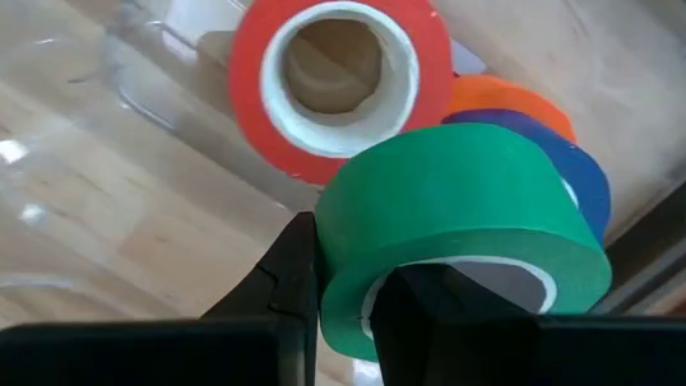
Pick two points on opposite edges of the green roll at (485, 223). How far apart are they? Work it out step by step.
Actual span ≈ 4.9 cm
Opposite edges: (327, 261), (574, 203)
Apparent span = √((574 − 327)² + (261 − 203)²) = 254 px
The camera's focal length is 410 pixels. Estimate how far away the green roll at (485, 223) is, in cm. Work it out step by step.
Distance from the camera = focal length × actual span ÷ apparent span = 410 × 4.9 ÷ 254 = 7.9 cm
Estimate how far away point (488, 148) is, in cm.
7.8
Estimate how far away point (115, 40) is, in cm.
15.8
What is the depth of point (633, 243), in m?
0.178
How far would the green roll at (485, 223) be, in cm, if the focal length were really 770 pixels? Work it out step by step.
Distance from the camera = focal length × actual span ÷ apparent span = 770 × 4.9 ÷ 254 = 14.9 cm
